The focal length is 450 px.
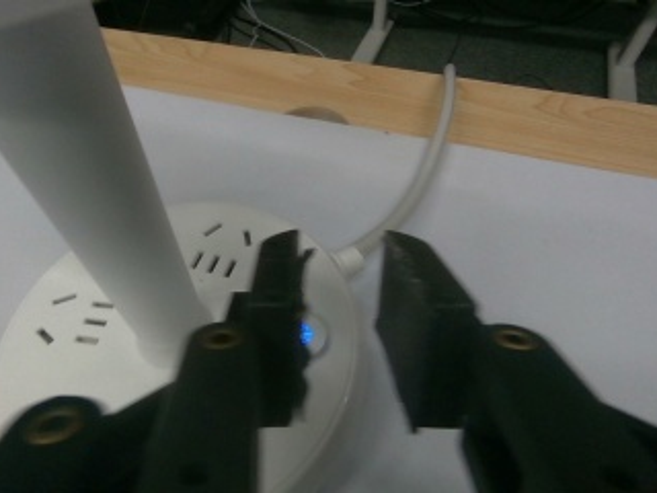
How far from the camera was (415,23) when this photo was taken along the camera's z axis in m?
1.623

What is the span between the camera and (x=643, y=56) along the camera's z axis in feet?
4.999

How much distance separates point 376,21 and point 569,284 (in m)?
1.432

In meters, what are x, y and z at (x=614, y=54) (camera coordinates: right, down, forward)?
(0.934, -0.629, 1.520)

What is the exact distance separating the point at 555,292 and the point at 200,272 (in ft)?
0.467

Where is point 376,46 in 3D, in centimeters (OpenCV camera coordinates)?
(15.1, -63.8, 143.2)

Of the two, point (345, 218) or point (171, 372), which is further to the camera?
point (345, 218)

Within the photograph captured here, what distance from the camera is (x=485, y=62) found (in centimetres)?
149.9

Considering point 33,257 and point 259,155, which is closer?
point 33,257

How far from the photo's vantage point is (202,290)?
14.9 centimetres

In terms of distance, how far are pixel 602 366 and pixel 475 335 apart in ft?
0.411

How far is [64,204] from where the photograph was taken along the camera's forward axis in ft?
0.262

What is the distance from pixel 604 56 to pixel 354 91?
1.606 m

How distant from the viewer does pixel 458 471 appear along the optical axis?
147 mm

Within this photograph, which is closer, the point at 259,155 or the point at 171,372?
the point at 171,372

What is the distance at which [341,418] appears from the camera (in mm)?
127

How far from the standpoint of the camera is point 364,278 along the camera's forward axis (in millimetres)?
190
